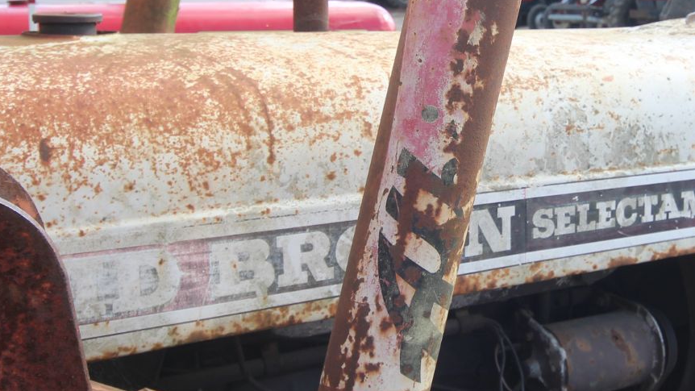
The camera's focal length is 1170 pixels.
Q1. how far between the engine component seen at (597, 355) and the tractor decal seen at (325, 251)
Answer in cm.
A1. 37.3

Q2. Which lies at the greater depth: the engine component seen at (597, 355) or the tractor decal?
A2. engine component

